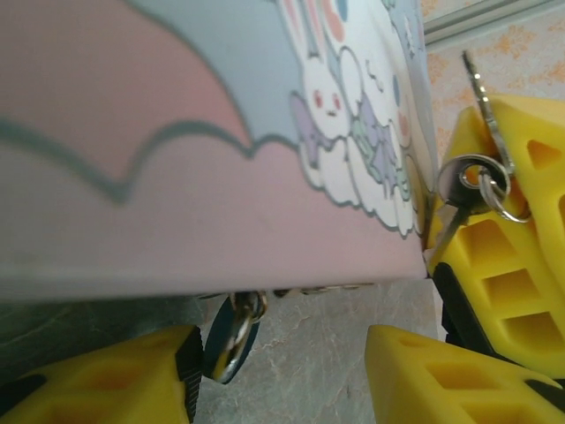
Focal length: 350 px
distance from camera to the surface at x=220, y=375 (meters):
0.091
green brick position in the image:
Not found.
range to the cartoon tin at x=176, y=132 (meters):
0.035
key pixel:
x=458, y=186
